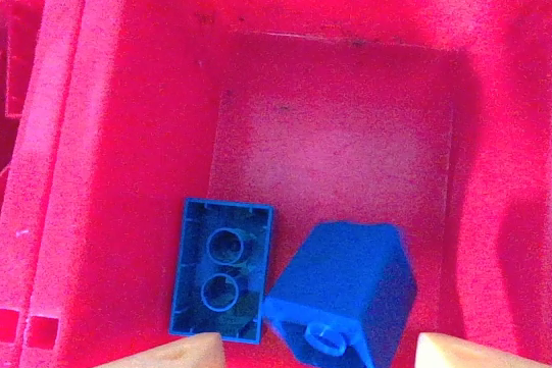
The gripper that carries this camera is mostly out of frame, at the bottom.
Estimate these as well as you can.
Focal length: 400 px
Input: How far ahead of the fingertips is the blue brick at (227, 235), measured along the gripper's pointing direction (centimetres)?
Output: roughly 5.9 cm
Input: Where does the blue brick at (227, 235) sit laterally compared with the fingertips (centimetres)?
Output: left 3.4 cm
